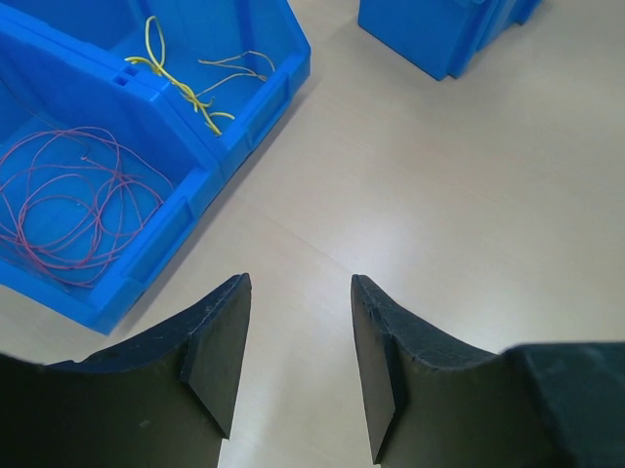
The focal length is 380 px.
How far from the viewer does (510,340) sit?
0.308 m

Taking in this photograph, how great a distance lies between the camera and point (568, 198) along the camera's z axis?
366 millimetres

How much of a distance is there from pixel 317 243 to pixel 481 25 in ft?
0.861

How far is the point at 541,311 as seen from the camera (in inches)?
12.55

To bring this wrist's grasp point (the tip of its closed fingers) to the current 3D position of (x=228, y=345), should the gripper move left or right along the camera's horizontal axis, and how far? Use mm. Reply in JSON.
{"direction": "left", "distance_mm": 20}

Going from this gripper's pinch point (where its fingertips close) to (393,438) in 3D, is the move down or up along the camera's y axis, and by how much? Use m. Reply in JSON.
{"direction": "down", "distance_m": 0.025}

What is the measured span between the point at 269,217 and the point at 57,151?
0.220 meters

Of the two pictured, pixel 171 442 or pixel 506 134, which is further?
pixel 506 134

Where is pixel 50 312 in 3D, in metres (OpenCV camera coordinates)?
(-0.215, 0.059, 0.307)

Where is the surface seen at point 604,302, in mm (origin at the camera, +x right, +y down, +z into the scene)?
(247, 54, 323)

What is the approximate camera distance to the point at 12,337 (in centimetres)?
29.7

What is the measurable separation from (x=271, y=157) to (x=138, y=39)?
22.5 cm

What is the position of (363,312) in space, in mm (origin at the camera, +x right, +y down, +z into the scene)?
(15, 22, 115)

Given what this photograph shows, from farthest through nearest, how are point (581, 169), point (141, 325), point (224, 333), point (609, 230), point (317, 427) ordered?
point (581, 169), point (609, 230), point (141, 325), point (317, 427), point (224, 333)

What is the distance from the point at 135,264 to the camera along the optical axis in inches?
10.66

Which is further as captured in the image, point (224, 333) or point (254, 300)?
point (254, 300)

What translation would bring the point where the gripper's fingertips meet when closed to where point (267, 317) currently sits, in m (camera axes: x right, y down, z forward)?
(-0.033, 0.047, 0.161)

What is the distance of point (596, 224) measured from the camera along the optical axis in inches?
13.97

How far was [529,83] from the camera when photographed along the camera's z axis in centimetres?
42.9

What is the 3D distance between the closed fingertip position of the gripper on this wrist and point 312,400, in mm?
171

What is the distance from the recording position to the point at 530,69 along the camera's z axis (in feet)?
1.437

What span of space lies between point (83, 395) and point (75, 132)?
1.322 ft

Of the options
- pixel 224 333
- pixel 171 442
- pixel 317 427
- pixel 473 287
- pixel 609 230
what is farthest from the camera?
pixel 609 230

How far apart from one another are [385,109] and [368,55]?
8.4 cm

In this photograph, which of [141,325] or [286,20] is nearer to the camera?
[141,325]

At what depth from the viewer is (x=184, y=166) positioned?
0.314 m

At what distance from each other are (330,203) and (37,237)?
0.260m
